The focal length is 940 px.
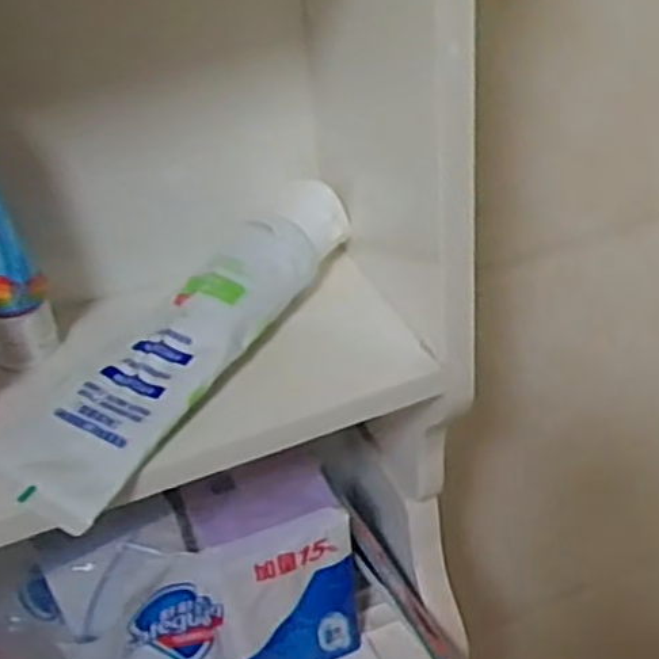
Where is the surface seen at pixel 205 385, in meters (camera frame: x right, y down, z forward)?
(-0.042, 0.019, 0.317)

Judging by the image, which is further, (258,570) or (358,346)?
(258,570)

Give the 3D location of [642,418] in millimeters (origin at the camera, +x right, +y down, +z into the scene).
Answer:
(213, 61, 645)

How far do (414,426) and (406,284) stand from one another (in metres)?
0.064

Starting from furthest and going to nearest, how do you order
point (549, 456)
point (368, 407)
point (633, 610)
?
1. point (633, 610)
2. point (549, 456)
3. point (368, 407)

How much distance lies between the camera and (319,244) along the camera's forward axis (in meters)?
0.368

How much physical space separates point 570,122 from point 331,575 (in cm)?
24.5

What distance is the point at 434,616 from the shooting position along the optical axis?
45.0 centimetres

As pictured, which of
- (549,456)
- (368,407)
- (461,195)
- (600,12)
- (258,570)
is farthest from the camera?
(549,456)

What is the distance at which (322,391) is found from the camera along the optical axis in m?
0.327

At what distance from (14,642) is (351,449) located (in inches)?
7.27

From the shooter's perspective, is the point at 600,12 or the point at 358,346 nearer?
the point at 358,346

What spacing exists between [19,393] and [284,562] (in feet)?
0.442

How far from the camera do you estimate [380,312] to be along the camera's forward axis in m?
0.360

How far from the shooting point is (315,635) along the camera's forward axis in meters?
0.431

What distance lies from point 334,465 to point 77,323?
0.173 m

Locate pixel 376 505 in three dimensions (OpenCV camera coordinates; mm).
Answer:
(24, 90, 483)

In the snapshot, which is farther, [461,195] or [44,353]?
[44,353]

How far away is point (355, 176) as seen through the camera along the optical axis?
0.377m

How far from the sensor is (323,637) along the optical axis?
1.429ft

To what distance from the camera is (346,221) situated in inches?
15.00

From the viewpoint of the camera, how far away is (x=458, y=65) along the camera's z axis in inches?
10.71

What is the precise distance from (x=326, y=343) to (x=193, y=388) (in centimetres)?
5.6
